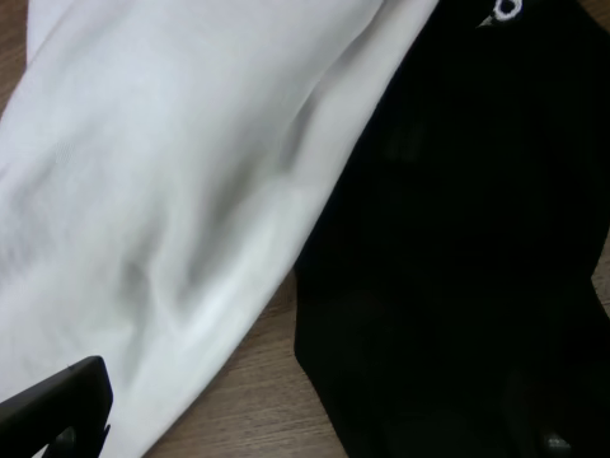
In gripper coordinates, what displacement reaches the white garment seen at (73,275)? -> left: 4.6 inches, down: 1.2 inches and forward: 3.8 inches
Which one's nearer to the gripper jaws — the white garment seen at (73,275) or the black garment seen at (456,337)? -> black garment
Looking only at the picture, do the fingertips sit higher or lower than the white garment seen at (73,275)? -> lower
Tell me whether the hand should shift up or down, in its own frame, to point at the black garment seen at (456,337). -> down
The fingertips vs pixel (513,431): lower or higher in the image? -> higher
